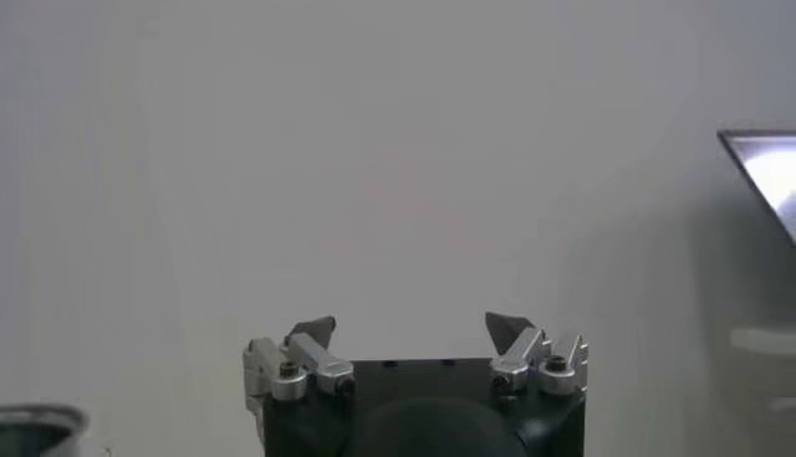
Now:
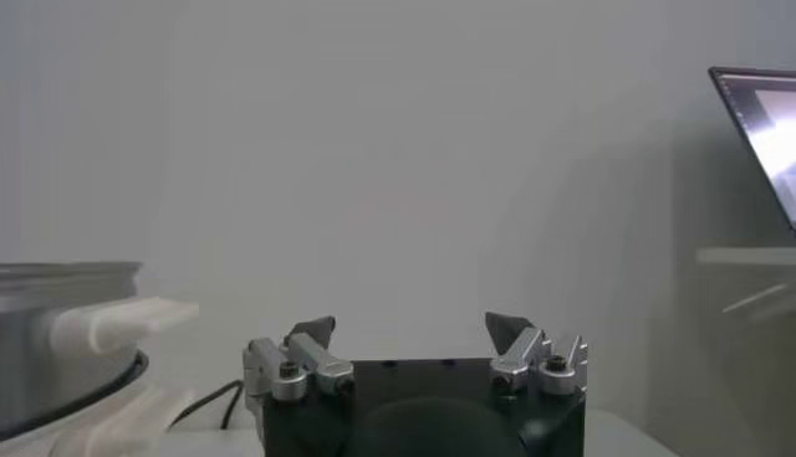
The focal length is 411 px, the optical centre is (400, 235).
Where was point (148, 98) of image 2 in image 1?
[124, 191]
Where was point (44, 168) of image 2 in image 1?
[9, 270]
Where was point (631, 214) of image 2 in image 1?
[647, 290]
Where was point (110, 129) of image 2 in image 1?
[82, 225]
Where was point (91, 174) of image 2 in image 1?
[60, 274]
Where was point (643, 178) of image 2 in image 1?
[657, 250]
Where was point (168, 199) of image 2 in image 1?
[143, 297]
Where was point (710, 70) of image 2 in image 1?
[720, 133]
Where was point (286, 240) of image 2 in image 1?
[272, 337]
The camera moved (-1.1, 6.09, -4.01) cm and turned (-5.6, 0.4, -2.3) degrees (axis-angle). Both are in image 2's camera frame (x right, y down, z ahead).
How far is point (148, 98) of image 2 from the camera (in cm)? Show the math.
Same point in image 1: (124, 191)
Lens distortion: small
With the camera's turn undone = (124, 191) rotated by (5.6, -0.4, 2.3) degrees = (118, 138)
Shift in y = 138 - 98 = 40 px
Pixels from centre = 138 - 235 = -97 px
Depth = (focal length × move down - pixels from centre × move ahead) / shift = (411 × 6.09 - (-97) × (-4.01)) / 40 = (2502.99 - 388.97) / 40 = 2114.02 / 40 = 52.9 cm
